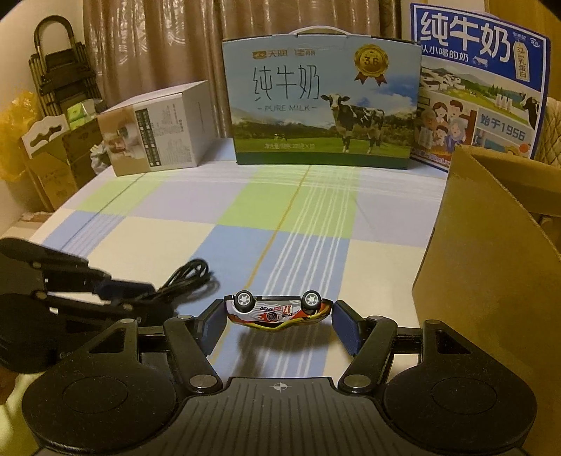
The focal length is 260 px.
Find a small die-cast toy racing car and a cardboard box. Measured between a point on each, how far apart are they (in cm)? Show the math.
Small die-cast toy racing car: at (263, 312), depth ≈ 13.1 cm
Cardboard box: at (166, 128), depth ≈ 36.2 cm
Offset across the image ≈ 27.7 cm
Depth offset = 36.2 − 13.1 = 23.1 cm
Distance = √(offset across the image² + depth offset²) = √(27.7² + 23.1²) = 36.1 cm
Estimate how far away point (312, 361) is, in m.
0.16
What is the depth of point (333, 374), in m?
0.15
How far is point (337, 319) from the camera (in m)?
0.12
